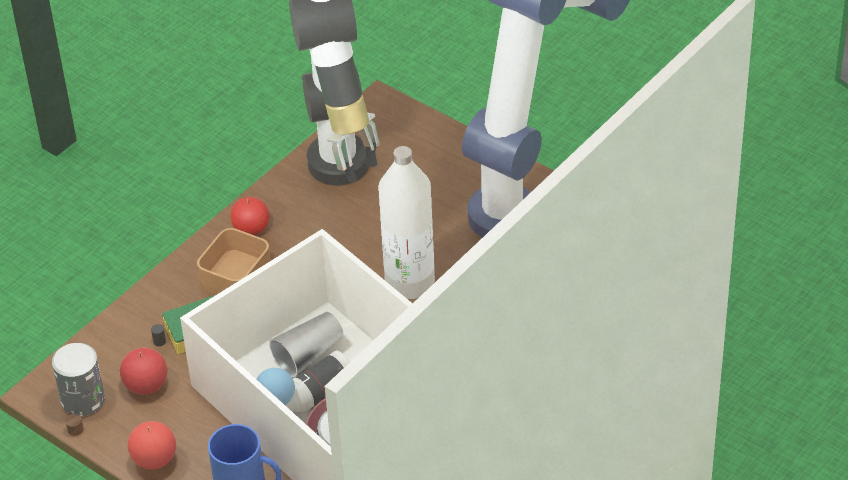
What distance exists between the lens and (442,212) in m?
4.091

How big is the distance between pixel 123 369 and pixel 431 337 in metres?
0.789

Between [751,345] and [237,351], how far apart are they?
4.874 feet

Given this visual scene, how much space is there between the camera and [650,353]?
388.2 cm

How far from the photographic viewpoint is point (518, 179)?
393.3cm

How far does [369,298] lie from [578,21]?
2053mm

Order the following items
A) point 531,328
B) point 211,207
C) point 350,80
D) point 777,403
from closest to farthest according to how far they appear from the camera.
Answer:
point 531,328
point 350,80
point 777,403
point 211,207

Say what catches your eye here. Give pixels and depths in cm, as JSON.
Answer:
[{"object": "bottle", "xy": [407, 226], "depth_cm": 381.6}]

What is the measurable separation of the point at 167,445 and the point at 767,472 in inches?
59.72

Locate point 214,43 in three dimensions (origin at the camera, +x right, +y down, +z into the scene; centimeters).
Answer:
(-52.6, -49.3, 567.9)

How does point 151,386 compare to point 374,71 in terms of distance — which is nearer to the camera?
point 151,386

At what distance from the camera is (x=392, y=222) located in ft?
12.523

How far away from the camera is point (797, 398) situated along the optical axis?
15.763ft

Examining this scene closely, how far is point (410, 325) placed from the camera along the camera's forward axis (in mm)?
3112

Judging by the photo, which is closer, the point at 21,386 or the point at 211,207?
the point at 21,386

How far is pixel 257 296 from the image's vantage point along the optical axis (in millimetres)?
3796

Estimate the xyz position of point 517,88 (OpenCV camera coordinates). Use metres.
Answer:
(0.159, -0.257, 3.843)

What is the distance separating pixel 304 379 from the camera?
374.4cm
